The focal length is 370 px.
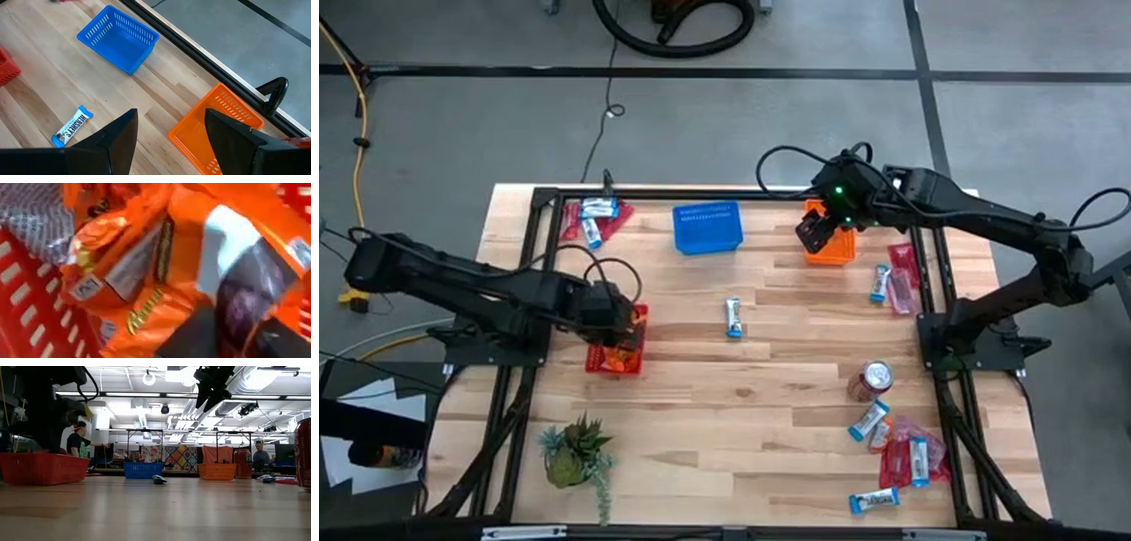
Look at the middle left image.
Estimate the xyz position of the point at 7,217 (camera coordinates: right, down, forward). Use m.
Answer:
(-0.039, -0.014, 0.103)

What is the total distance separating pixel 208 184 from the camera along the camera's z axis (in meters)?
0.095

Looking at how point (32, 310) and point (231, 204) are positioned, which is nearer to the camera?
point (231, 204)

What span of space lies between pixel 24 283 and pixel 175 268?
0.153 feet

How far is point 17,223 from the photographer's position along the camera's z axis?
0.103 meters

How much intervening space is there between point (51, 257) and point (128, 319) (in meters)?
0.028

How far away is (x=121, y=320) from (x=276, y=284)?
44 mm

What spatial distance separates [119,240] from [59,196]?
0.78 inches

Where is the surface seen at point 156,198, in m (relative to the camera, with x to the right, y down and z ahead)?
(0.000, -0.019, 0.100)

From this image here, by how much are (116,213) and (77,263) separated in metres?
0.017

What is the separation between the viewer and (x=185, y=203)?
0.095 metres

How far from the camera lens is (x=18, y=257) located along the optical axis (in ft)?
0.366

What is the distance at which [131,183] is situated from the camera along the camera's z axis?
0.369 ft

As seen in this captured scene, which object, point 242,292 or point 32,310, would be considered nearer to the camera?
point 242,292

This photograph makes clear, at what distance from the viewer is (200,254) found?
95 millimetres

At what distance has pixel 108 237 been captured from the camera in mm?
102

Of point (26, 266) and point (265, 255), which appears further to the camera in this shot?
point (26, 266)

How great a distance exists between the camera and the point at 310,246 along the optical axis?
9.4 cm

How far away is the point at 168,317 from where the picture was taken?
0.322 feet

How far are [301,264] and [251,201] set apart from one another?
0.82 inches

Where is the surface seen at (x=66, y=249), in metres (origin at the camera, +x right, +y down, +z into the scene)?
(-0.024, -0.006, 0.105)
